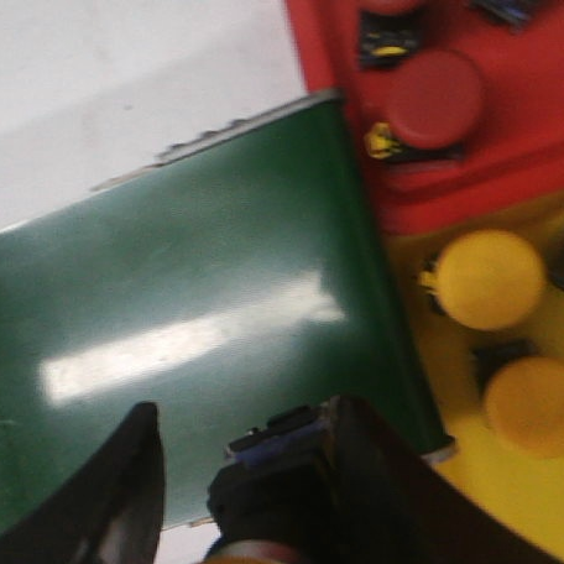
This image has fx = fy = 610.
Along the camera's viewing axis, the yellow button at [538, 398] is 22.3 centimetres out.
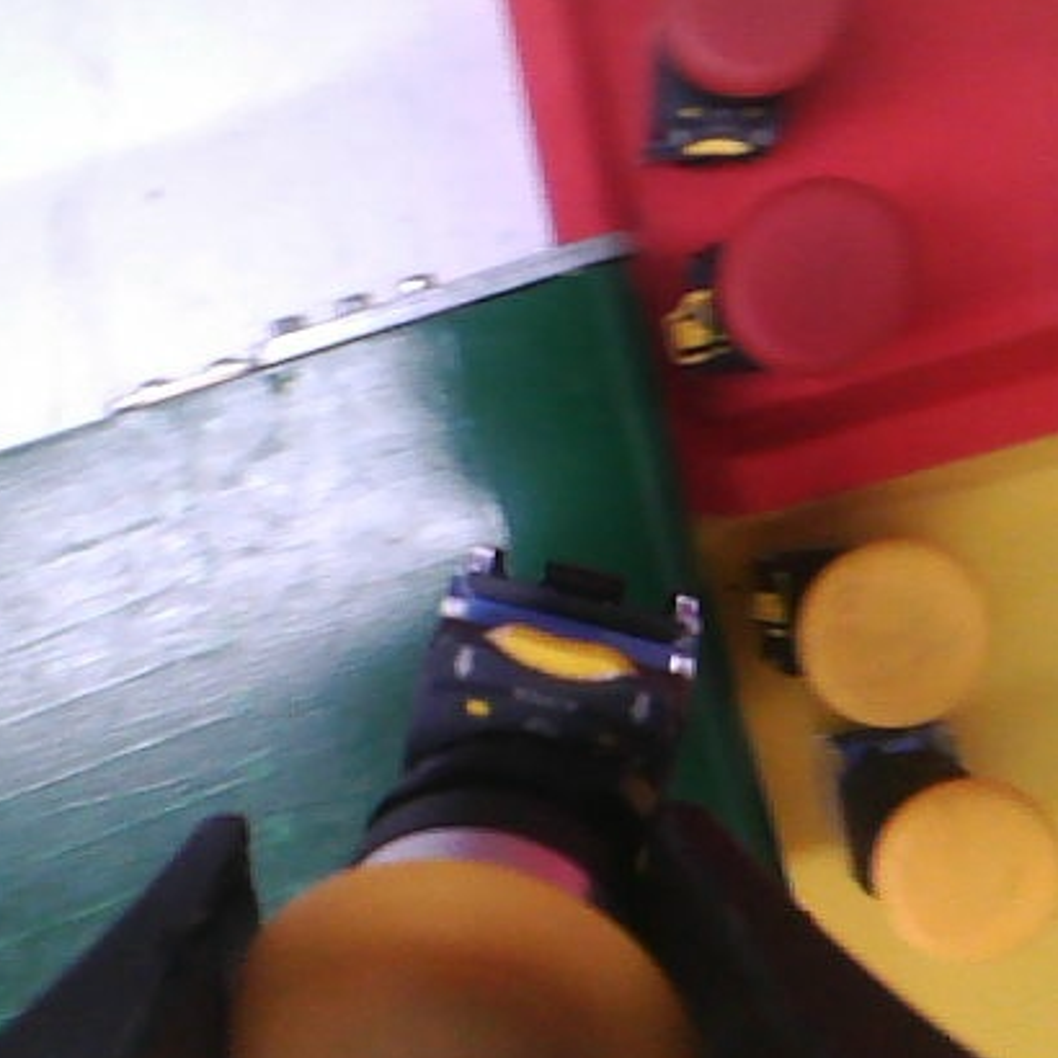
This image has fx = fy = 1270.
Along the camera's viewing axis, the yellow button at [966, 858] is 25.7 centimetres out.
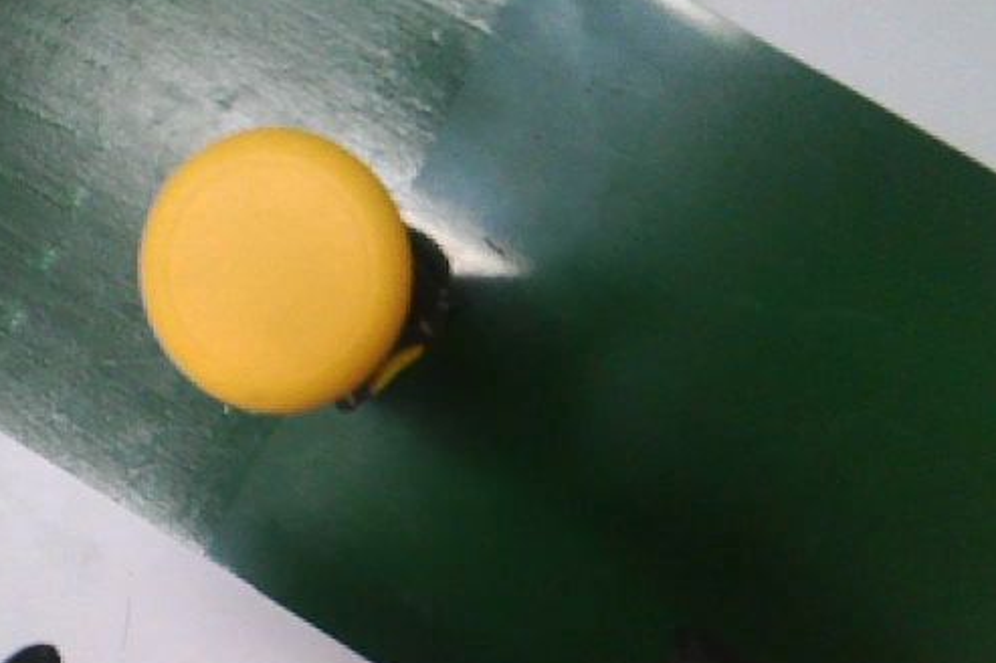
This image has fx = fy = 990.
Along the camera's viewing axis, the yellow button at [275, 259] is 11.0 centimetres out.
